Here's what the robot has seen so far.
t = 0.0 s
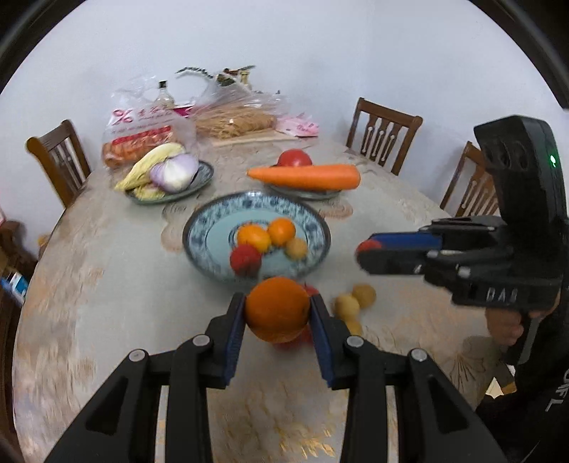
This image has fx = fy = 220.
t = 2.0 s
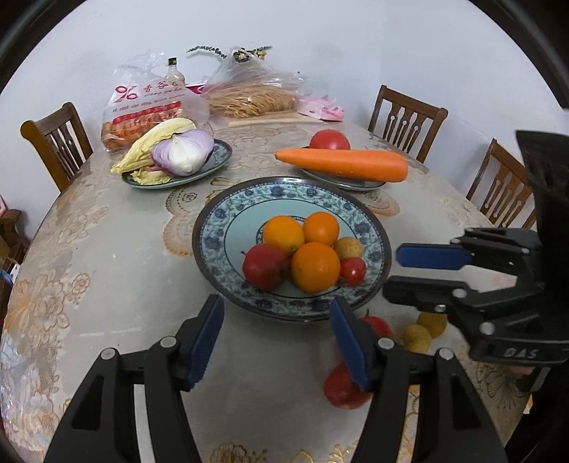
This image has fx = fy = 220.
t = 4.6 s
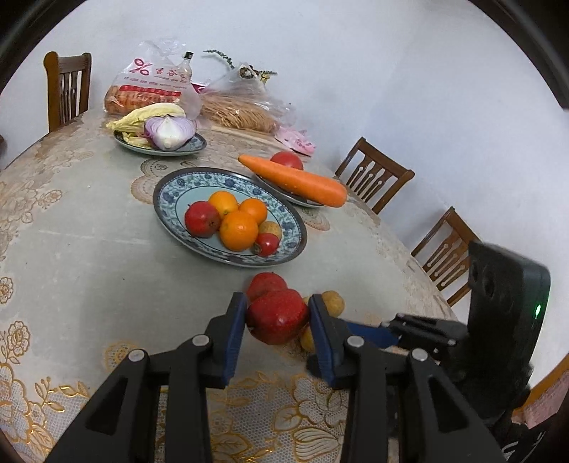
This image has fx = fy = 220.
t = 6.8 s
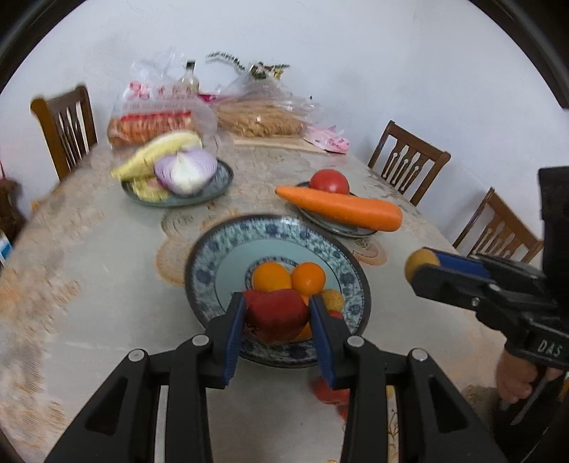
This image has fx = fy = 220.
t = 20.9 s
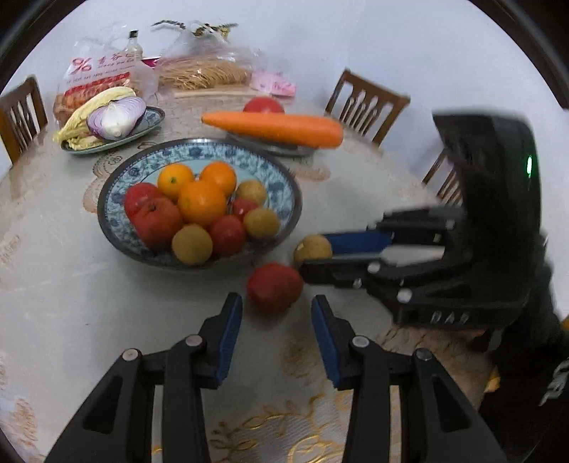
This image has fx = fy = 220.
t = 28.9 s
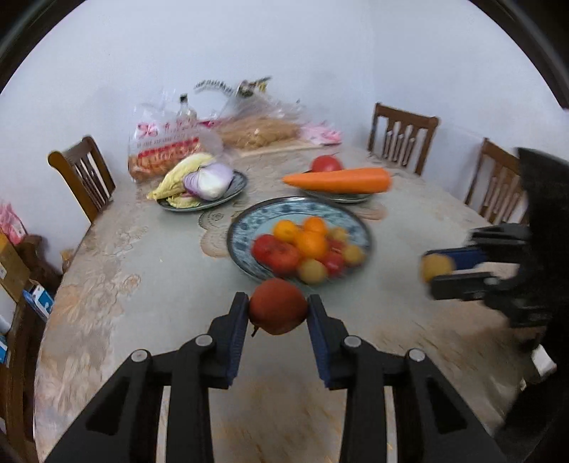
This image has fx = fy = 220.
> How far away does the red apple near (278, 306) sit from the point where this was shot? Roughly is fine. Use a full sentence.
From the viewpoint of this photo, the red apple near (278, 306) is 11 cm away.
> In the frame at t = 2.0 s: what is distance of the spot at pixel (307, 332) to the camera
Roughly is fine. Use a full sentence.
The spot at pixel (307, 332) is at a depth of 14 cm.
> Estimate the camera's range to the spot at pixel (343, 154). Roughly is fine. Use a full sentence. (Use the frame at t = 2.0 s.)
The camera is separated from the spot at pixel (343, 154) by 25 cm.
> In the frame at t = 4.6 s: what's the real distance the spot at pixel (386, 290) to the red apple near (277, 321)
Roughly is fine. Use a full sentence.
From the spot at pixel (386, 290) to the red apple near (277, 321) it is 24 cm.
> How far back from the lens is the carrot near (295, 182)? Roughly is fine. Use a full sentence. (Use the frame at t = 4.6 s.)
Looking through the camera, the carrot near (295, 182) is about 32 cm away.
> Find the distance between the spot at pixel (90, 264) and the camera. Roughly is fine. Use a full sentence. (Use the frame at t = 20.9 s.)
Seen from the camera, the spot at pixel (90, 264) lies at a depth of 12 cm.
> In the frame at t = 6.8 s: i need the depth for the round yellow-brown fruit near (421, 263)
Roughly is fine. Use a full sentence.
From where the picture was taken, the round yellow-brown fruit near (421, 263) is about 10 cm away.
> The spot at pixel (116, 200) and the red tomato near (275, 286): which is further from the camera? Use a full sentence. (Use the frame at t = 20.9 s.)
For the spot at pixel (116, 200) versus the red tomato near (275, 286), the deeper object is the spot at pixel (116, 200).
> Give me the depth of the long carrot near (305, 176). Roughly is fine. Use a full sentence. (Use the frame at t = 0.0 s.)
From the look of it, the long carrot near (305, 176) is 33 cm from the camera.
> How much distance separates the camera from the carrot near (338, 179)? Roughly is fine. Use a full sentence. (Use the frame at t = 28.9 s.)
The estimated depth of the carrot near (338, 179) from the camera is 33 cm.
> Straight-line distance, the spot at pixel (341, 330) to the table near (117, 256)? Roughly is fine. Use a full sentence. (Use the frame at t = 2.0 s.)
The distance from the spot at pixel (341, 330) to the table near (117, 256) is 20 cm.
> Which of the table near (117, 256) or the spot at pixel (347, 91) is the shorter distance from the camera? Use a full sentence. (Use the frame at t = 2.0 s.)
Checking the table near (117, 256) against the spot at pixel (347, 91), the one with less depth is the table near (117, 256).
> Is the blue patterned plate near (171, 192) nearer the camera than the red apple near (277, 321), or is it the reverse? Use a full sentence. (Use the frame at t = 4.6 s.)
In the comparison between the blue patterned plate near (171, 192) and the red apple near (277, 321), the closer to the camera is the red apple.
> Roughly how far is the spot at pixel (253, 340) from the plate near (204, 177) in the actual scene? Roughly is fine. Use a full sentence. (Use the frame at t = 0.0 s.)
The plate near (204, 177) lies at a distance from the spot at pixel (253, 340) of about 31 cm.
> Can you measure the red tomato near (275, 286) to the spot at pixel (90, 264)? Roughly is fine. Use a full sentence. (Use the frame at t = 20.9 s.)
Going straight from the red tomato near (275, 286) to the spot at pixel (90, 264) covers 13 cm.
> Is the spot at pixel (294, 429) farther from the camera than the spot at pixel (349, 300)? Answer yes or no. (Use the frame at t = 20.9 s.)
no
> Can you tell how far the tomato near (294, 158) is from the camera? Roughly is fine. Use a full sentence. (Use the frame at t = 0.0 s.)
The estimated depth of the tomato near (294, 158) from the camera is 36 cm.
